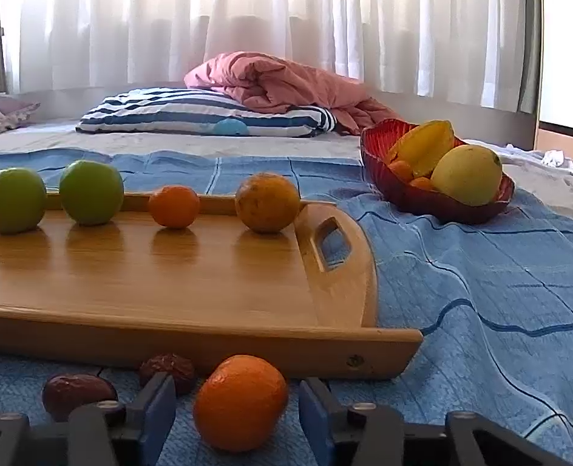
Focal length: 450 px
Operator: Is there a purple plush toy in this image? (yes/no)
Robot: No.
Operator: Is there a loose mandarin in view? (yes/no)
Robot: Yes.
